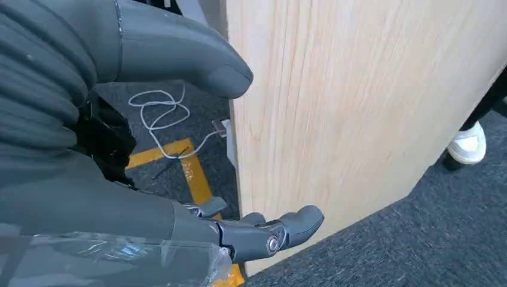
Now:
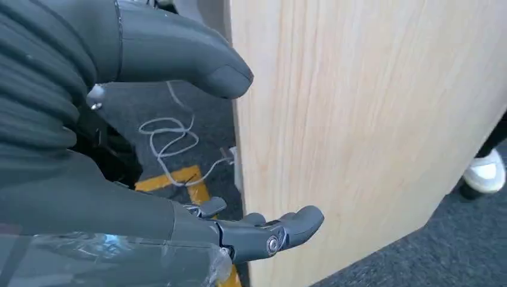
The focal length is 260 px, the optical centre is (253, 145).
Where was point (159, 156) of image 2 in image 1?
[150, 129]
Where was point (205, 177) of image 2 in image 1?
[197, 150]
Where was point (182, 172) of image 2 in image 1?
[174, 145]
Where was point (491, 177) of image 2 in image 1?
[472, 150]
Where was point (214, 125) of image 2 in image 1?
[205, 98]
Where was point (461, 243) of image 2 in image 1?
[441, 210]
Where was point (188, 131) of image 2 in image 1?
[179, 104]
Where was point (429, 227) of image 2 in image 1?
[412, 196]
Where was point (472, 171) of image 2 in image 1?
[455, 143]
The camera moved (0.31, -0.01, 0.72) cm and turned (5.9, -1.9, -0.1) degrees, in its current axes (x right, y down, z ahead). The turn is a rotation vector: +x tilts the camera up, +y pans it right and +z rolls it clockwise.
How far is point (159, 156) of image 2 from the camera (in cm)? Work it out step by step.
Match in image 1: (150, 129)
Lens distortion: small
Without the rotation = (150, 129) rotated by (-5.9, 1.9, 0.1) degrees = (160, 156)
Shift in x = 160 - 159 = 1 px, too small to triangulate
Depth by eye ≈ 109.0 cm
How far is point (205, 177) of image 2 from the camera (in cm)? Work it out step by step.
Match in image 1: (197, 150)
Lens distortion: small
Without the rotation = (197, 150) rotated by (-5.9, 1.9, 0.1) degrees = (206, 177)
Shift in x = 206 - 205 = 1 px, too small to triangulate
Depth by eye ≈ 100.1 cm
